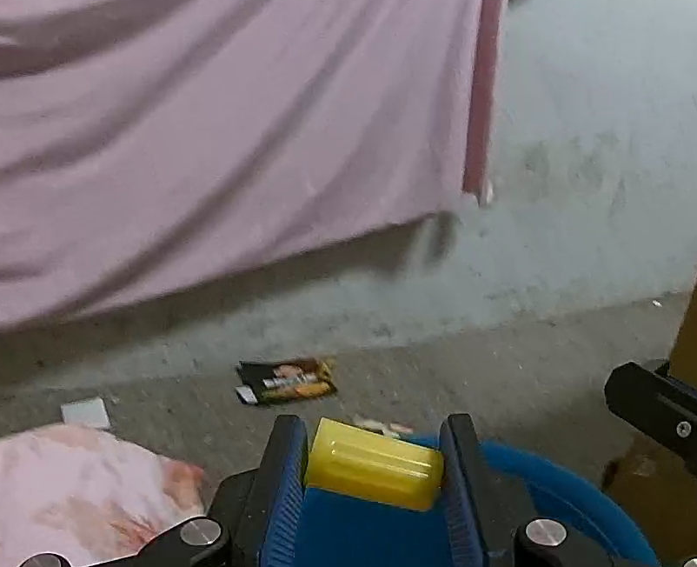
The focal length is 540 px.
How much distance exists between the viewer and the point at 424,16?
38.61 inches

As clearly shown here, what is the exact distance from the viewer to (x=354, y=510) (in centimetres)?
35.2

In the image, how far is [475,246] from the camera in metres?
1.370

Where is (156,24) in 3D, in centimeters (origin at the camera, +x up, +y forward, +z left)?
(45.2, 81.4, 33.8)

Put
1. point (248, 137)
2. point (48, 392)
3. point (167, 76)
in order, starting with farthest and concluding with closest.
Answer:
point (48, 392)
point (248, 137)
point (167, 76)

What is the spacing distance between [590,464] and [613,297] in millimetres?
893

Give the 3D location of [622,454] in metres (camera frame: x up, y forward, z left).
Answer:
(-0.385, 1.051, -0.618)

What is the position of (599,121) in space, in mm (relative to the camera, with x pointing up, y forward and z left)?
(475, 1379, -723)

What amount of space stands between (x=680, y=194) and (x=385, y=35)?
1.374m

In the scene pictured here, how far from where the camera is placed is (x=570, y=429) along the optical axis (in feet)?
3.715

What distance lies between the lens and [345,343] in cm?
132.2

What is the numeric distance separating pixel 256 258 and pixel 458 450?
96.5 cm

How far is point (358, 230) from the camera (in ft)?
3.638

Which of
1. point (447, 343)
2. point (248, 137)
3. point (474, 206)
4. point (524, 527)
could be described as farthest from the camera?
point (447, 343)

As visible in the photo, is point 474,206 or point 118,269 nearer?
point 118,269

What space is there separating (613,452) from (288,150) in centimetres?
95.4

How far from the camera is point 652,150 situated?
1526 millimetres

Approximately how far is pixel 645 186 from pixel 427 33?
103.4 cm

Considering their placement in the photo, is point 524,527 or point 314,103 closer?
point 524,527

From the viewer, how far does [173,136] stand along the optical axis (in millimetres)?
892

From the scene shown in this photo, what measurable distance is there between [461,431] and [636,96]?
5.502 ft

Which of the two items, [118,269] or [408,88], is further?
[408,88]

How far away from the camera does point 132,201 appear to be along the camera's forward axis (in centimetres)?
89.1
